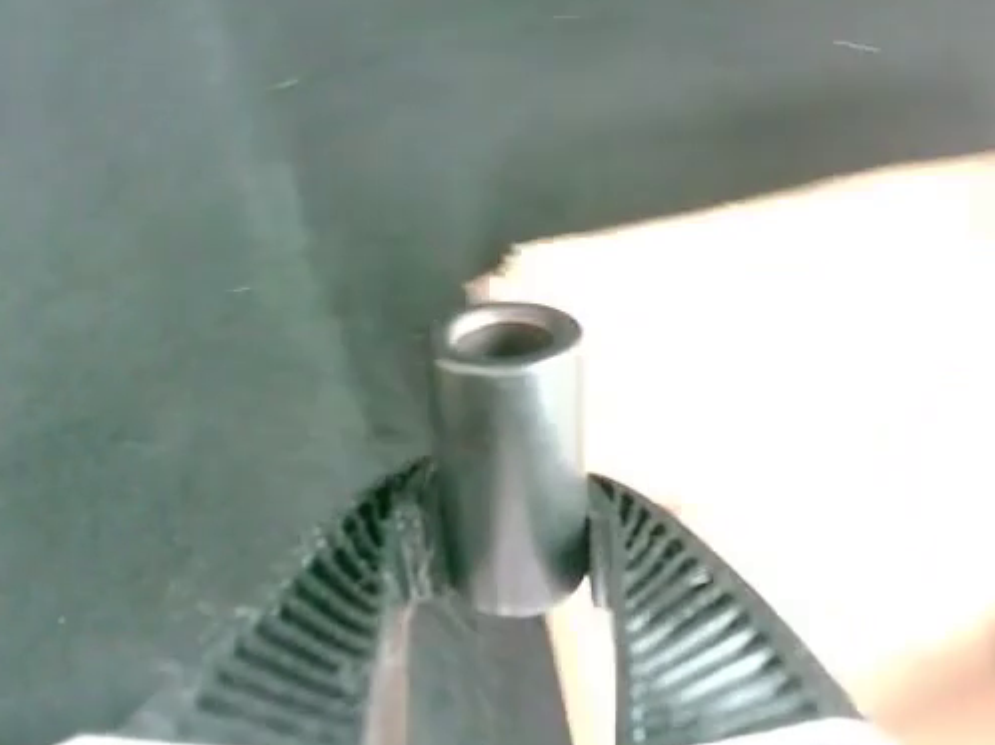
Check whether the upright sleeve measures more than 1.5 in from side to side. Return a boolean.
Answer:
false
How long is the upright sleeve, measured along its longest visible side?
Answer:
Around 1.7 in long.
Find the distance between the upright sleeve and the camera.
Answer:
Close to 4.4 in.
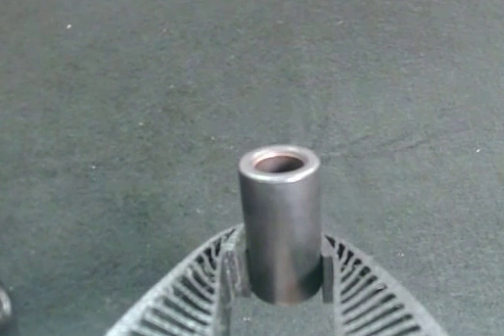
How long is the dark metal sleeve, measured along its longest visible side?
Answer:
Around 1.6 in long.
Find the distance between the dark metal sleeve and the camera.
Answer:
Close to 4.3 in.
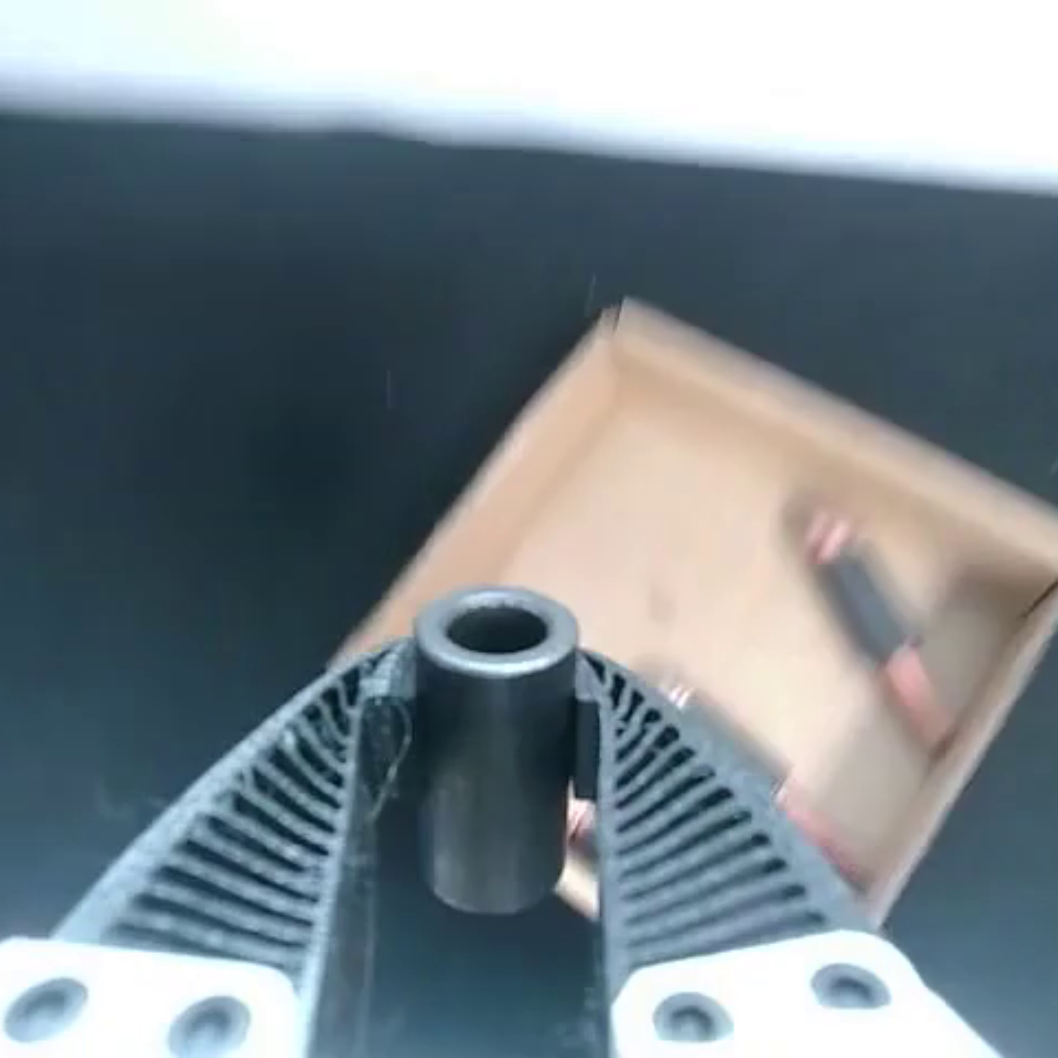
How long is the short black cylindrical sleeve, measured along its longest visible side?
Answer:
Around 1.7 in long.
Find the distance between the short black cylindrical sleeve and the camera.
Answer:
Close to 4.8 in.
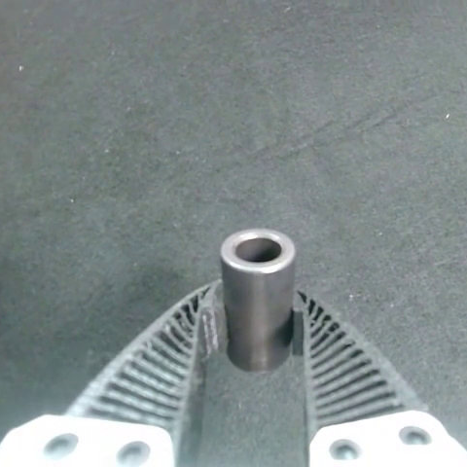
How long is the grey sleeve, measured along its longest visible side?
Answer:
Around 1.6 in long.
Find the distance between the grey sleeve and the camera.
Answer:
Close to 4.5 in.
